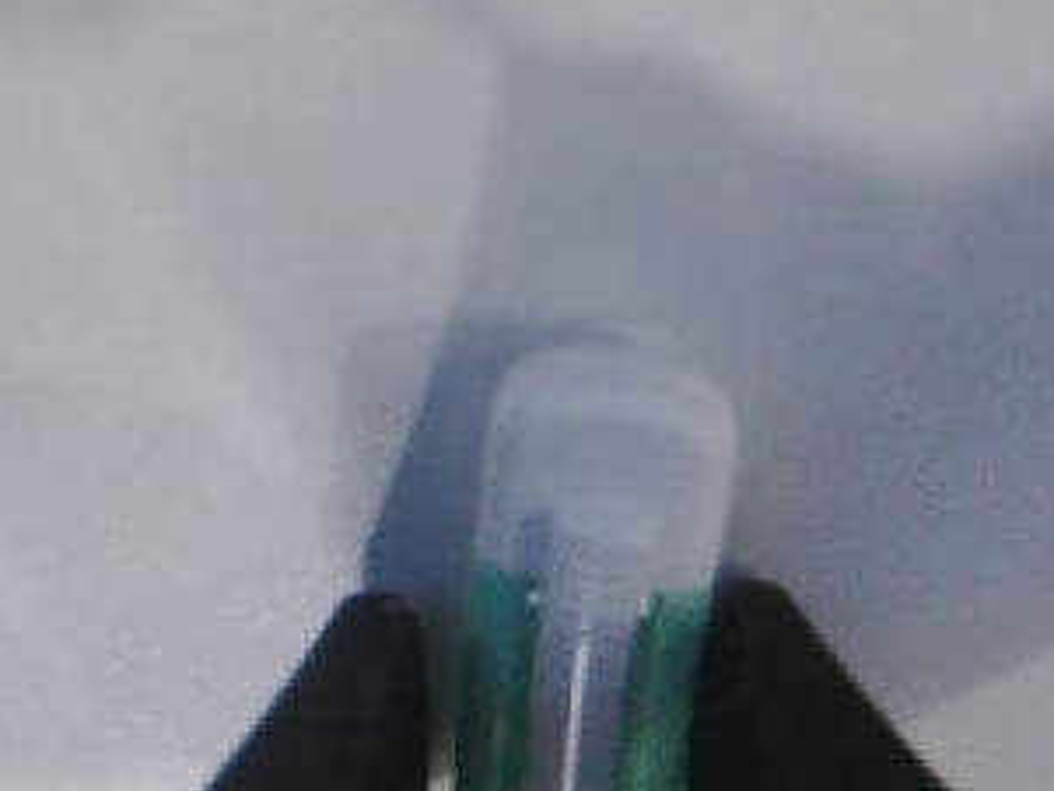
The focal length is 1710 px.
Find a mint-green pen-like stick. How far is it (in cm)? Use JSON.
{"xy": [611, 442], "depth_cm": 10.7}
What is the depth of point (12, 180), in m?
0.113
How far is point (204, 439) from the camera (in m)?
0.119
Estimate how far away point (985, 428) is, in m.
0.113
